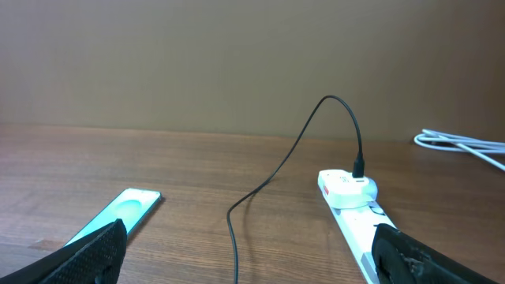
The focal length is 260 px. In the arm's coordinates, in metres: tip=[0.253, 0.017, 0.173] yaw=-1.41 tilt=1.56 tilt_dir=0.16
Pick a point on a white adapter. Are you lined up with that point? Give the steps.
White adapter: at (346, 188)
Where the gripper would land if it went straight down: below the image
Gap right in the image ~ 0.131 m
Gap up in the image ~ 0.217 m
Image right, in the arm's axes = (cos(yaw), sin(yaw)) = (cos(-1.41), sin(-1.41)) = (0.160, -0.987)
Image up, in the arm's axes = (-sin(yaw), cos(yaw)) = (0.987, 0.160)
Move = gap right * image right + gap up * image up = 0.131 * (0.160, -0.987) + 0.217 * (0.987, 0.160) = (0.235, -0.095) m
Goal = tip + move = (0.253, 0.017) + (0.235, -0.095) = (0.488, -0.078) m
Length of the move = sqrt(0.235**2 + (-0.095)**2) = 0.253 m
Lined up (within 0.02 m)? 0.253 >= 0.02, so no
